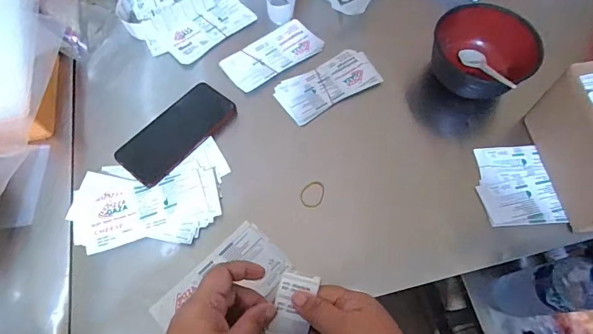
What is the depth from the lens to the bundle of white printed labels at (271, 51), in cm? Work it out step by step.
Edges: (230, 80), (312, 33)
Physical size across the view: about 14.9 cm
Apparent size = sqrt((312 - 230)^2 + (80 - 33)^2) = 95 px
Focal length: about 370 px
Distance from the camera = focal length * physical size / apparent size = 370 * 14.9 / 95 = 58.0 cm
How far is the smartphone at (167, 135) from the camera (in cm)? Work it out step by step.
Edges: (130, 173), (224, 95)
Physical size across the view: about 17.1 cm
Apparent size = sqrt((224 - 130)^2 + (173 - 95)^2) = 122 px
Distance from the camera = focal length * physical size / apparent size = 370 * 17.1 / 122 = 51.9 cm
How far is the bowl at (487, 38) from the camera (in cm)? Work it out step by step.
Edges: (431, 51), (543, 51)
Physical size across the view: about 16.0 cm
Apparent size = 543 - 431 = 112 px
Distance from the camera = focal length * physical size / apparent size = 370 * 16.0 / 112 = 52.9 cm
